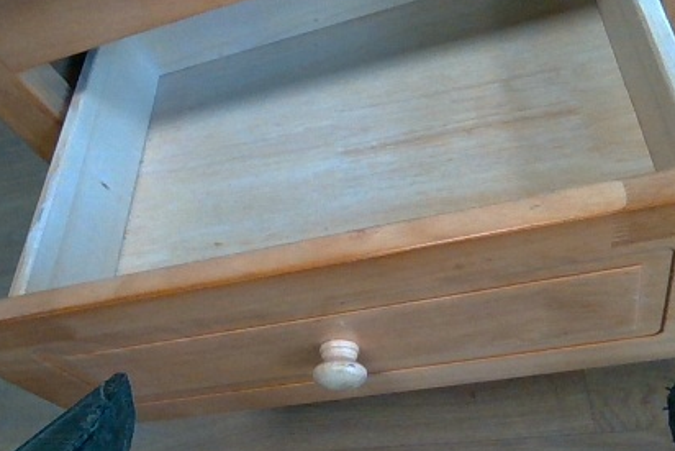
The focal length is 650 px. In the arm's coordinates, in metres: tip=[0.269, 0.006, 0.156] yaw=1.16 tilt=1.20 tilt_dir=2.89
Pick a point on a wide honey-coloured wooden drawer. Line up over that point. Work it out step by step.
Wide honey-coloured wooden drawer: at (467, 317)
Spot straight below the gripper: below the image
Gap right in the image ≈ -0.008 m
Gap up in the image ≈ 0.103 m
Image right, in the arm's axes = (cos(yaw), sin(yaw)) = (cos(1.16), sin(1.16)) = (0.399, 0.917)
Image up, in the arm's axes = (-sin(yaw), cos(yaw)) = (-0.917, 0.399)
Move = gap right × image right + gap up × image up = -0.008 × (0.399, 0.917) + 0.103 × (-0.917, 0.399) = (-0.098, 0.034) m
Goal = tip + move = (0.269, 0.006) + (-0.098, 0.034) = (0.171, 0.040) m
Length of the move = √((-0.098)² + 0.034²) = 0.104 m
Lined up to begin with (within 0.02 m)? 0.104 ≥ 0.02, so no
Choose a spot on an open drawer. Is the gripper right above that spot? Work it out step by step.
Open drawer: at (367, 317)
Spot straight below the gripper: below the image
Gap right in the image ≈ -0.048 m
Gap up in the image ≈ 0.103 m
Image right, in the arm's axes = (cos(yaw), sin(yaw)) = (cos(1.16), sin(1.16)) = (0.399, 0.917)
Image up, in the arm's axes = (-sin(yaw), cos(yaw)) = (-0.917, 0.399)
Move = gap right × image right + gap up × image up = -0.048 × (0.399, 0.917) + 0.103 × (-0.917, 0.399) = (-0.114, -0.003) m
Goal = tip + move = (0.269, 0.006) + (-0.114, -0.003) = (0.155, 0.003) m
Length of the move = √((-0.114)² + (-0.003)²) = 0.114 m
Lined up (within 0.02 m)? 0.114 ≥ 0.02, so no
